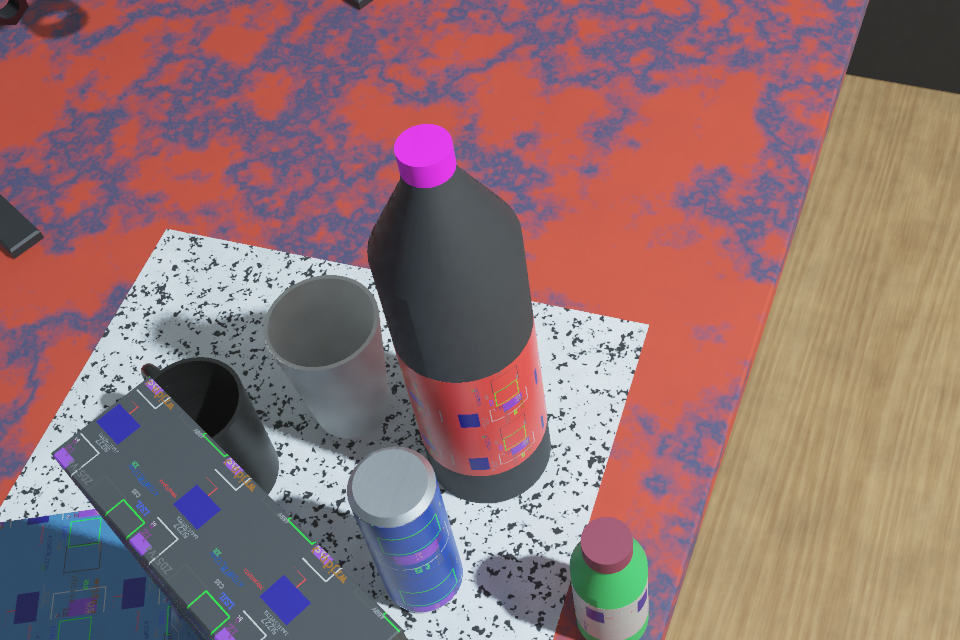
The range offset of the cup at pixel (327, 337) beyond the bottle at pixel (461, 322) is 21 cm.
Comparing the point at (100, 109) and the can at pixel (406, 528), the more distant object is the point at (100, 109).
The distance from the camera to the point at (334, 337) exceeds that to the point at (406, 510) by 19 cm.
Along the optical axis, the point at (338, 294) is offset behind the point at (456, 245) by 21 cm.
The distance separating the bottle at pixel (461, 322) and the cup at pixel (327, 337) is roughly 23 cm.
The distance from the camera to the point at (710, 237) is 97 cm.
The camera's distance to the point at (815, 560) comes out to 154 cm.
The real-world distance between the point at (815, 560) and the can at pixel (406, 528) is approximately 96 cm.
